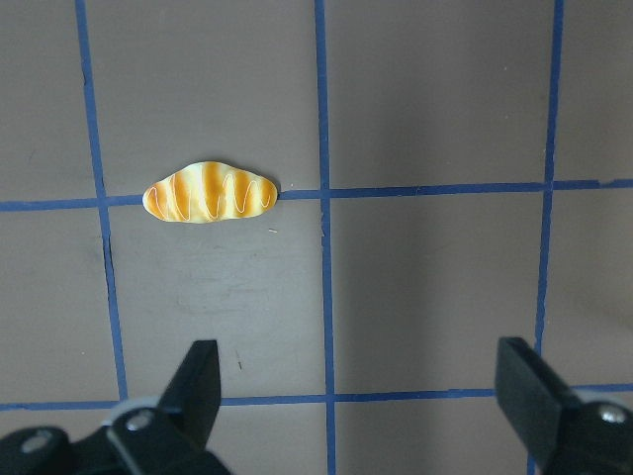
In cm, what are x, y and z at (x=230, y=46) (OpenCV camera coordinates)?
(-9.5, -19.2, 46.7)

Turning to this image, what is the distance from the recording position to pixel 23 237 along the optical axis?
0.500 metres

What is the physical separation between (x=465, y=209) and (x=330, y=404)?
0.885ft

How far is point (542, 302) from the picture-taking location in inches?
20.37

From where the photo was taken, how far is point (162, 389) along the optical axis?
21.01 inches

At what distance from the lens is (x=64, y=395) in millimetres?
534

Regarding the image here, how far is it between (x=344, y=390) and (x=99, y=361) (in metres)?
0.282

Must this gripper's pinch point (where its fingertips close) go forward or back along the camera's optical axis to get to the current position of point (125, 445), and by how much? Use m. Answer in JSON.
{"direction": "back", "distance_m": 0.069}

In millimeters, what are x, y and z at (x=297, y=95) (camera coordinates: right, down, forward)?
(-28, -144, 476)

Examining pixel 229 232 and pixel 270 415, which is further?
pixel 270 415

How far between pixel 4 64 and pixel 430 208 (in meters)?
0.464

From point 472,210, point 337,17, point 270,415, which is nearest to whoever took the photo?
point 337,17

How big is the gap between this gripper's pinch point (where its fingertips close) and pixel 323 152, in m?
0.351

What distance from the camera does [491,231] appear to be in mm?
503

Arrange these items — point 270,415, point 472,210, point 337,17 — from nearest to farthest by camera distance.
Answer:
1. point 337,17
2. point 472,210
3. point 270,415

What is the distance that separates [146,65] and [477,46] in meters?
0.336

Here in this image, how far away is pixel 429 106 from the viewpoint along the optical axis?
18.85 inches

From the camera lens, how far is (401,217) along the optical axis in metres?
0.499

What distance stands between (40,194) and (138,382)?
234 mm

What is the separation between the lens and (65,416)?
1.766ft

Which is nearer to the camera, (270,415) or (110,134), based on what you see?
(110,134)

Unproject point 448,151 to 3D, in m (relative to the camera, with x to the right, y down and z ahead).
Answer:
(0.130, -0.088, 0.487)

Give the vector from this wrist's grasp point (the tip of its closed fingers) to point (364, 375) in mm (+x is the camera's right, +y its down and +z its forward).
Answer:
(34, 122, 373)

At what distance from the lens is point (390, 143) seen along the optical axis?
48.5cm

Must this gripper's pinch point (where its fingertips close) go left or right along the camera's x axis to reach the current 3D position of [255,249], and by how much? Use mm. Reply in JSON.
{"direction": "left", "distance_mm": 87}

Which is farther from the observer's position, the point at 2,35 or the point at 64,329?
the point at 64,329

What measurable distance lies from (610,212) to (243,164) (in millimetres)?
398
